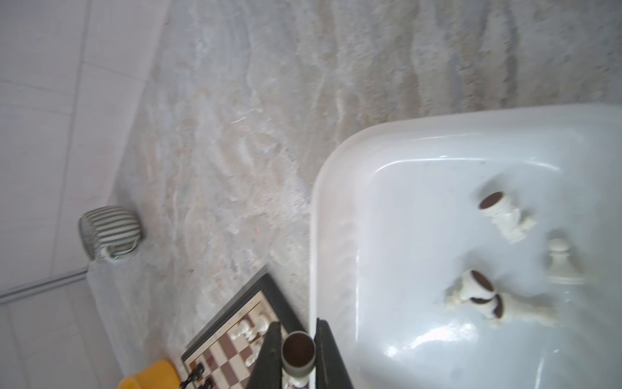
What's the length of the vector from point (182, 201) to point (226, 291) (cm)? Round it.
15 cm.
Can you tell how far point (226, 291) is from the camera (cm)? Round it.
33 cm.
Give me the range from the camera to point (249, 305). Report lengths in cm. Round it.
28 cm.
What's farther from the viewpoint: point (179, 336) or point (309, 211)?
Point (179, 336).
Could you tell me how far apart point (345, 129) and point (209, 272) really are (cm)? Round it.
28 cm.
Camera-to-point (182, 201) range (cm)? Round it.
36 cm.
